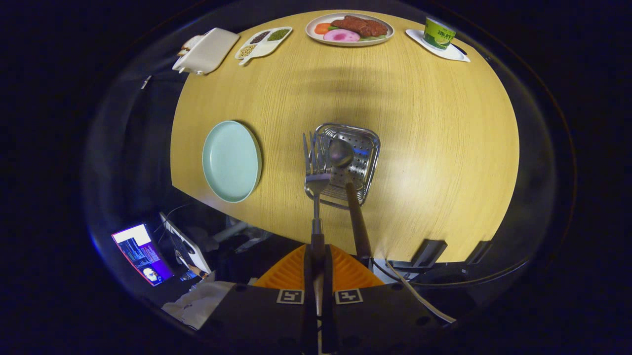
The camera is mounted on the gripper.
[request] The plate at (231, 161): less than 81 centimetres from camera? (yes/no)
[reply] yes
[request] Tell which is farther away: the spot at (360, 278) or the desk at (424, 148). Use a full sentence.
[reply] Of the spot at (360, 278) and the desk at (424, 148), the more remote from the camera is the desk at (424, 148).
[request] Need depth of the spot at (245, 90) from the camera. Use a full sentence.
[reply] The camera sees the spot at (245, 90) at a depth of 30.1 centimetres.
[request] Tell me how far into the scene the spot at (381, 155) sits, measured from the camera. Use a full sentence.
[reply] Looking through the camera, the spot at (381, 155) is about 24.8 centimetres away.
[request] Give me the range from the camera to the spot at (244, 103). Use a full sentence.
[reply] The distance between the lens and the spot at (244, 103) is 30.8 centimetres.
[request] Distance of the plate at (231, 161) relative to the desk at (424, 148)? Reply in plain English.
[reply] Straight-line distance, the desk at (424, 148) to the plate at (231, 161): 40.3 centimetres.
